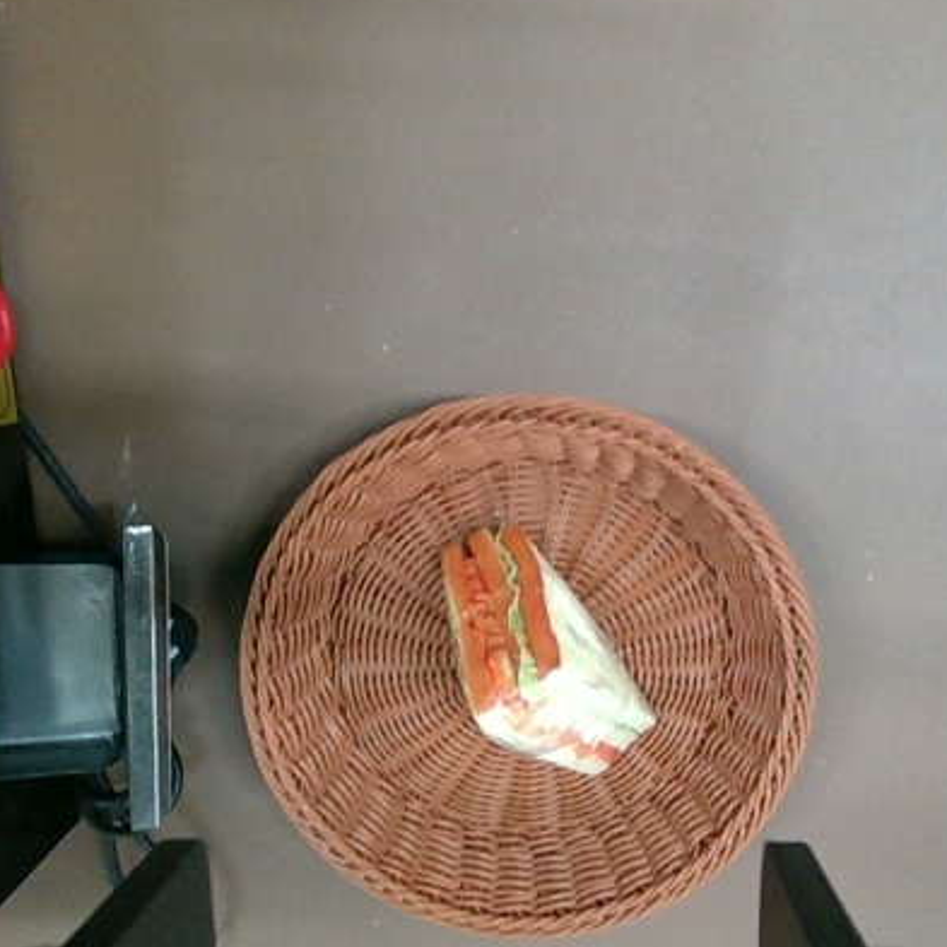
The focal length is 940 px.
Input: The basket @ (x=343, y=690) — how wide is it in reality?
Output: about 29.1 centimetres
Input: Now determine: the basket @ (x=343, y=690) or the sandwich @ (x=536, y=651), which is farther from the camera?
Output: the basket
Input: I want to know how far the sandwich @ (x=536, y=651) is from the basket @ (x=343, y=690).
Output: about 16.2 centimetres
